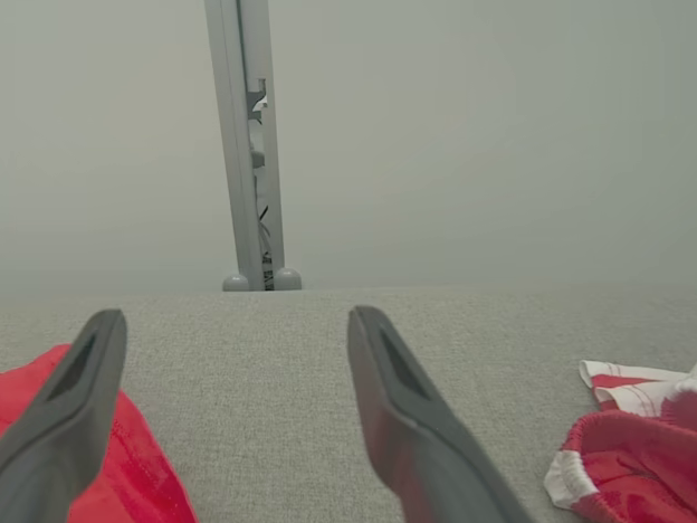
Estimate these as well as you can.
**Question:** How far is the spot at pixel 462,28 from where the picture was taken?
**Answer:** 66.8 cm

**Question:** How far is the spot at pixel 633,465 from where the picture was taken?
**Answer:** 27.0 cm

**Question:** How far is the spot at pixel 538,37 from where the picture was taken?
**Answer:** 67.7 cm

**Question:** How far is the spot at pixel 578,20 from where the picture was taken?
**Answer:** 67.3 cm

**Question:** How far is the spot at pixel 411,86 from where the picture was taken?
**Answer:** 69.2 cm

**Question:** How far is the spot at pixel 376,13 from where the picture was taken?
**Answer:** 65.5 cm

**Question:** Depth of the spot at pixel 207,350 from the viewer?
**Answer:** 38.1 cm

